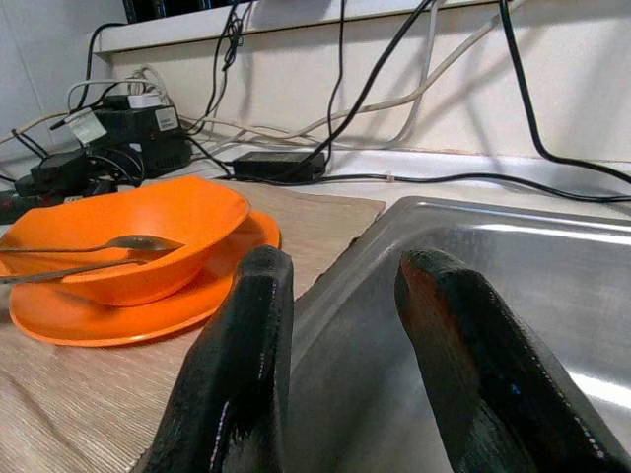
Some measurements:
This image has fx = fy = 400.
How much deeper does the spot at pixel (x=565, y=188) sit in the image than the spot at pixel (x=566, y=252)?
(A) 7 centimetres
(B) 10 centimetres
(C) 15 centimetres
(A) 7 centimetres
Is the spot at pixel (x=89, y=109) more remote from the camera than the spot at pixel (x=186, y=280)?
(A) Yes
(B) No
(A) Yes
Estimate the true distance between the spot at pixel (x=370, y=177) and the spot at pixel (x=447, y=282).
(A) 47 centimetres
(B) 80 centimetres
(A) 47 centimetres
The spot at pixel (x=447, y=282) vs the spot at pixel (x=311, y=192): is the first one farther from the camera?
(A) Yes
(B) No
(B) No
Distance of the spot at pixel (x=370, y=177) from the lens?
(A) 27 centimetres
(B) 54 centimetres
(B) 54 centimetres
